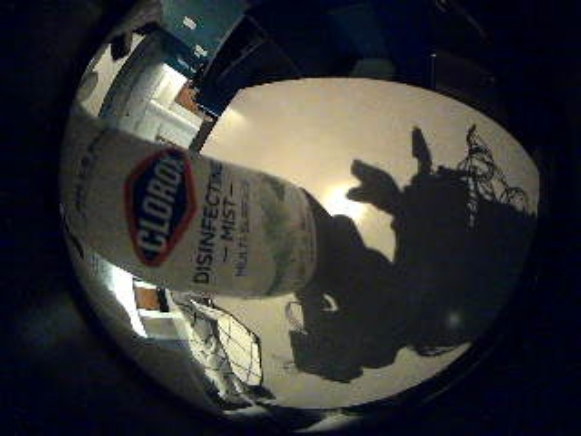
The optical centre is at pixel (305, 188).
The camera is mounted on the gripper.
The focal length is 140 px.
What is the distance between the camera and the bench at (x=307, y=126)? approx. 7 inches
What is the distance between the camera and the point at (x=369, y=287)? approx. 3 inches
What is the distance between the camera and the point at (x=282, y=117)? approx. 8 inches
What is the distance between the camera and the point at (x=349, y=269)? approx. 4 inches
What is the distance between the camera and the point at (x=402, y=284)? approx. 3 inches
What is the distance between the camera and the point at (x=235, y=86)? approx. 64 inches
